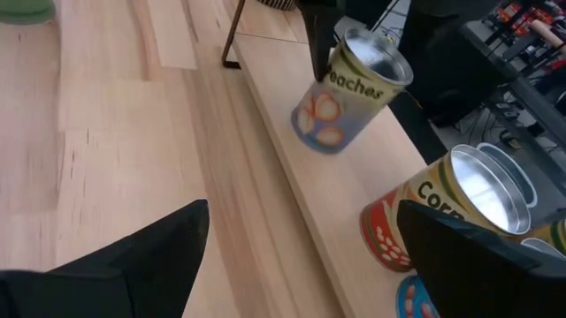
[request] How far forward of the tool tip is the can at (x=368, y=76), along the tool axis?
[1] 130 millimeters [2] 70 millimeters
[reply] [1]
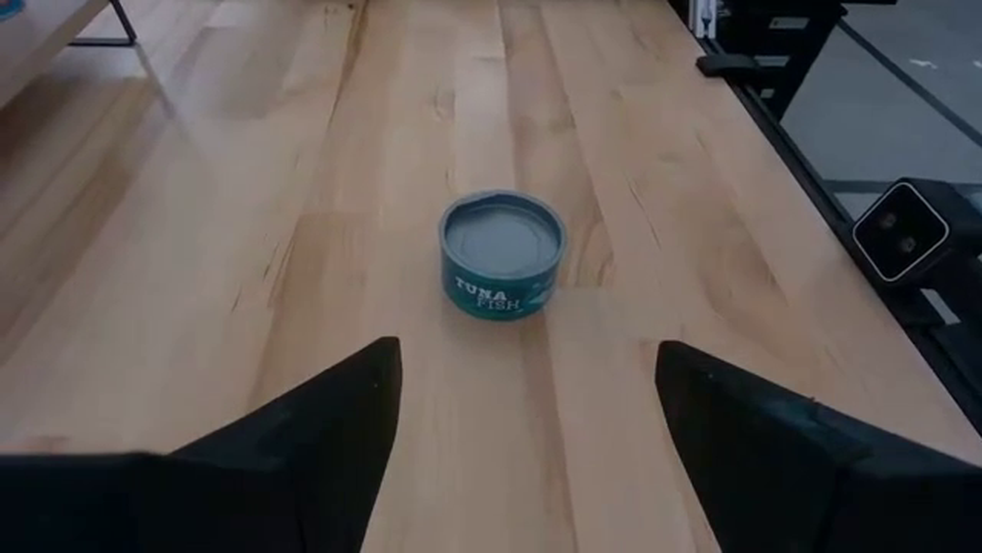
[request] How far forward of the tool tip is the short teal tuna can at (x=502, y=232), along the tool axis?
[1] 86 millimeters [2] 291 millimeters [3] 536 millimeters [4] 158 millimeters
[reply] [4]
